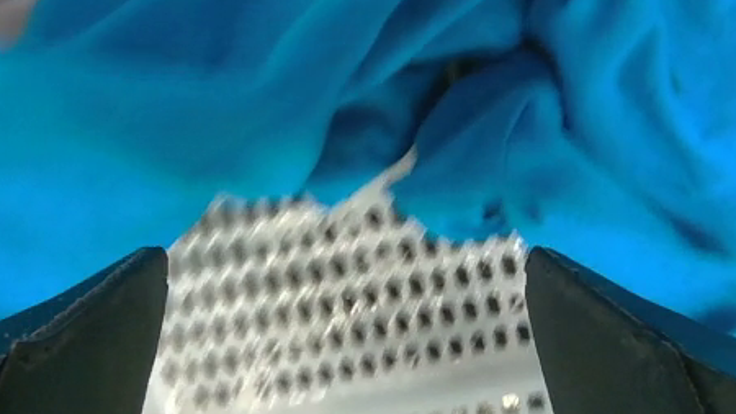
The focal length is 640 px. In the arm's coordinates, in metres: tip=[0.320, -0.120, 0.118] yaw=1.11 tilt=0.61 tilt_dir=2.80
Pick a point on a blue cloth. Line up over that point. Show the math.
Blue cloth: pixel (702, 149)
Spot straight below the gripper: (363, 187)
Gap right in the image ≈ 0.094 m
Gap up in the image ≈ 0.021 m
Image right, in the arm's axes = (cos(yaw), sin(yaw)) = (cos(1.11), sin(1.11)) = (0.445, 0.896)
Image up, in the arm's axes = (-sin(yaw), cos(yaw)) = (-0.896, 0.445)
Move = gap right × image right + gap up × image up = 0.094 × (0.445, 0.896) + 0.021 × (-0.896, 0.445) = (0.023, 0.094) m
New position = tip + move = (0.320, -0.120) + (0.023, 0.094) = (0.343, -0.026) m
Distance to move = √(0.023² + 0.094²) = 0.097 m
Lined up before moving (within 0.02 m)? 0.097 ≥ 0.02, so no
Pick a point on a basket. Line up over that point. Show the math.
Basket: pixel (350, 408)
Spot straight below the gripper: (363, 187)
Gap right in the image ≈ -0.008 m
Gap up in the image ≈ -0.107 m
Image right, in the arm's axes = (cos(yaw), sin(yaw)) = (cos(1.11), sin(1.11)) = (0.445, 0.896)
Image up, in the arm's axes = (-sin(yaw), cos(yaw)) = (-0.896, 0.445)
Move = gap right × image right + gap up × image up = -0.008 × (0.445, 0.896) + (-0.107) × (-0.896, 0.445) = (0.092, -0.055) m
New position = tip + move = (0.320, -0.120) + (0.092, -0.055) = (0.412, -0.175) m
Distance to move = √(0.092² + (-0.055)²) = 0.107 m
Lined up before moving (within 0.02 m)? 0.107 ≥ 0.02, so no
